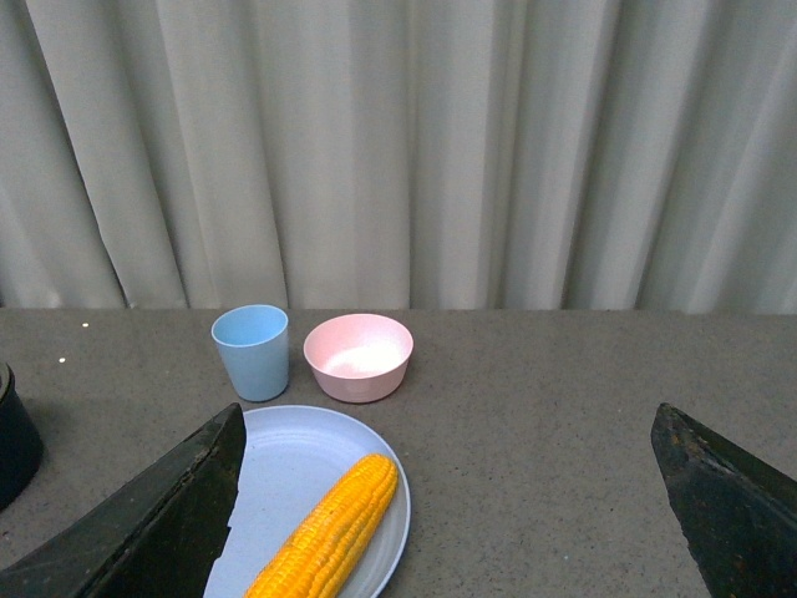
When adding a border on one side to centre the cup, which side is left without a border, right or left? right
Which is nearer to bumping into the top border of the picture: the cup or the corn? the cup
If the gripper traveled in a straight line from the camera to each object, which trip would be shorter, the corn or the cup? the corn
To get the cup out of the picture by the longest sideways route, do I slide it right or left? right
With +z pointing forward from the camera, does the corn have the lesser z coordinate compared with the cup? yes
